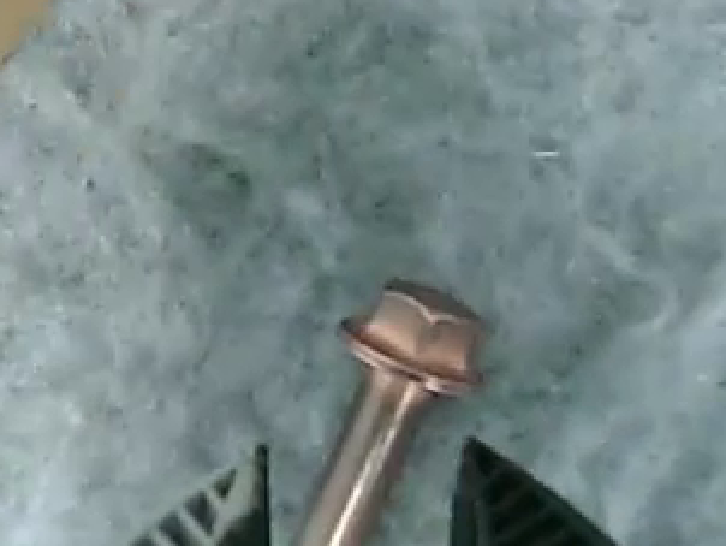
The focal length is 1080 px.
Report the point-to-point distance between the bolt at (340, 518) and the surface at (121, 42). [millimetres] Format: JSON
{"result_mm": 81}
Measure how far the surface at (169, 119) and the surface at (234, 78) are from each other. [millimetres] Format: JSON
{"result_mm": 12}
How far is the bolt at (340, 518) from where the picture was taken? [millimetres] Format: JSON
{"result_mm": 155}
